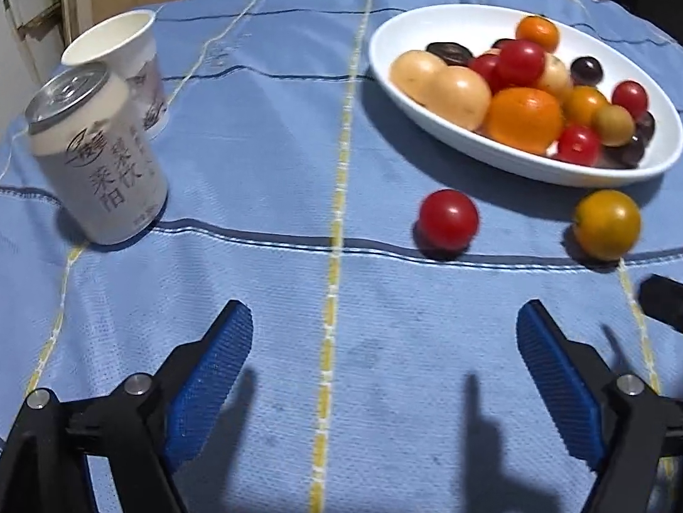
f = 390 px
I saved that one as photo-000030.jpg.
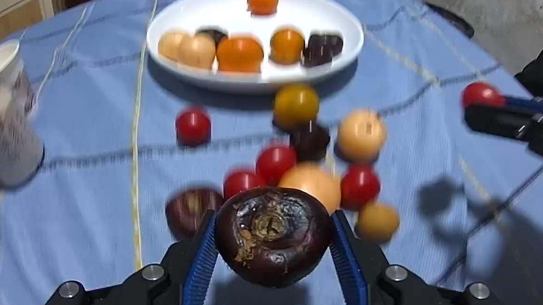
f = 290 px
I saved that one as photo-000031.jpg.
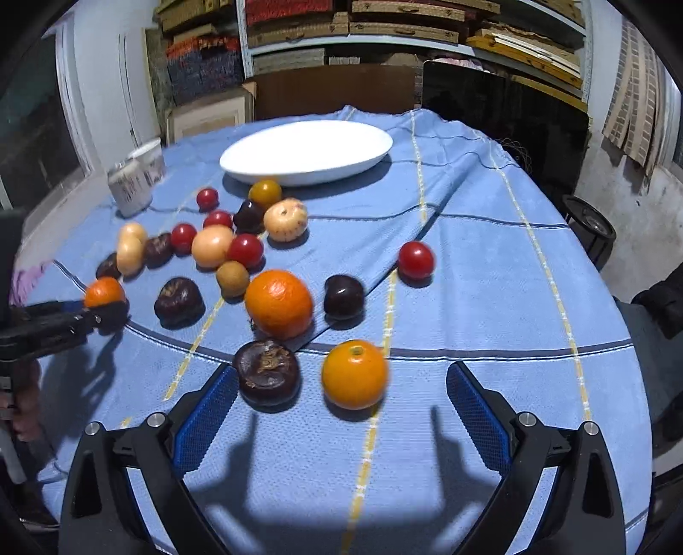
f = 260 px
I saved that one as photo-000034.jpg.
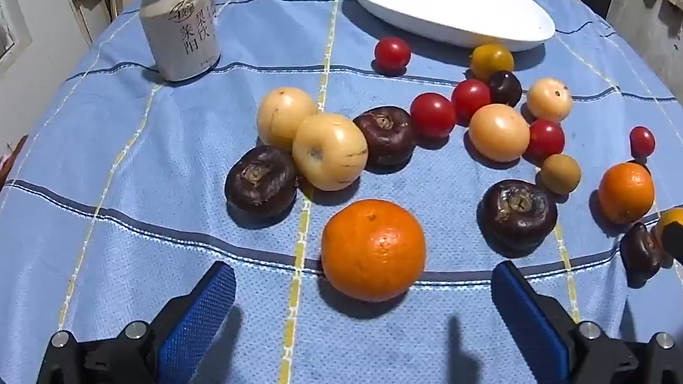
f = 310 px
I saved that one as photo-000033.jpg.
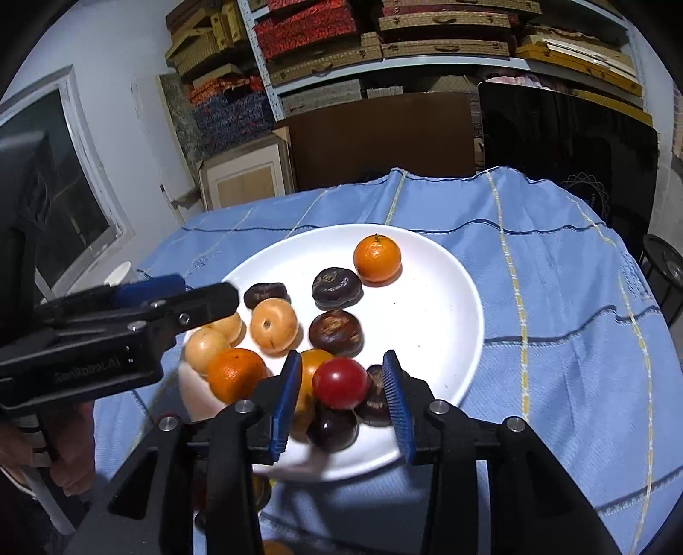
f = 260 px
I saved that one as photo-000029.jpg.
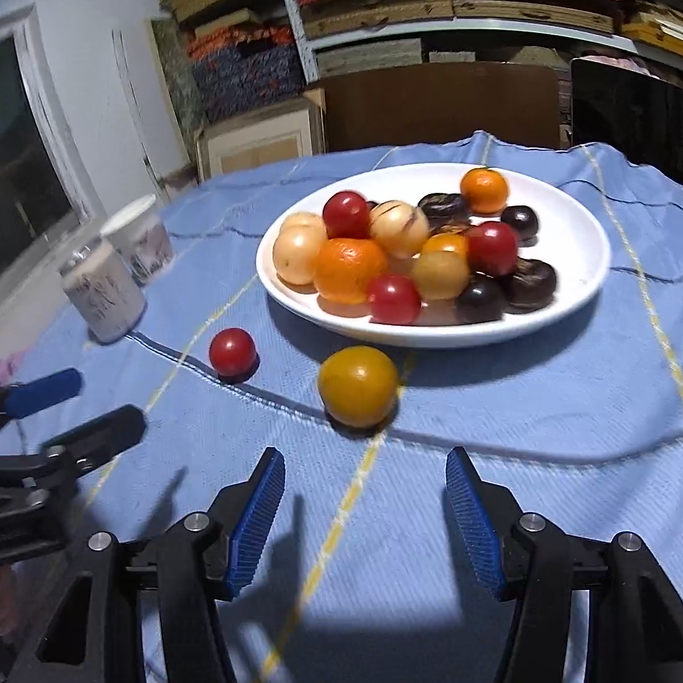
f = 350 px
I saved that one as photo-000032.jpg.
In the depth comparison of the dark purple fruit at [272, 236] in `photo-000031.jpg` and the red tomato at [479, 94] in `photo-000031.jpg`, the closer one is the dark purple fruit.
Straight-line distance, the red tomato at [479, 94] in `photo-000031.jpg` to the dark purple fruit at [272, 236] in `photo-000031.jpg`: 0.143 m.
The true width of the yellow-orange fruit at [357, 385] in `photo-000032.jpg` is 0.036 m.
